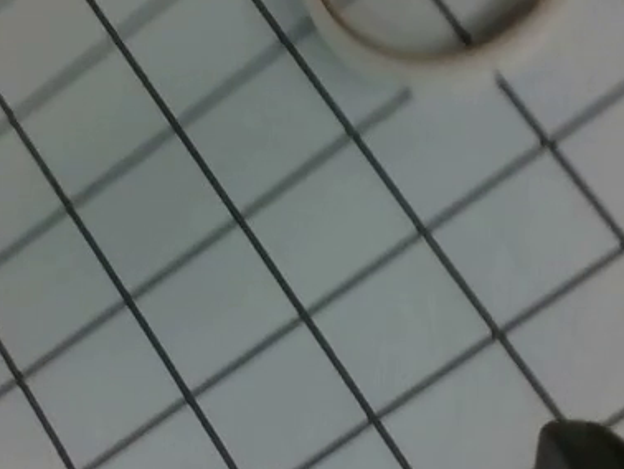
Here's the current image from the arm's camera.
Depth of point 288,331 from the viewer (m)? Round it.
approx. 0.34 metres

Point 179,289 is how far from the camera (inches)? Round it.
approx. 13 inches

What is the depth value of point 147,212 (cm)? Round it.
approx. 35 centimetres

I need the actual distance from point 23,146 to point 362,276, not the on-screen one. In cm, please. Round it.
approx. 13 centimetres

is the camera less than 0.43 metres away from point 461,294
yes

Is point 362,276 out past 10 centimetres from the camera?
yes

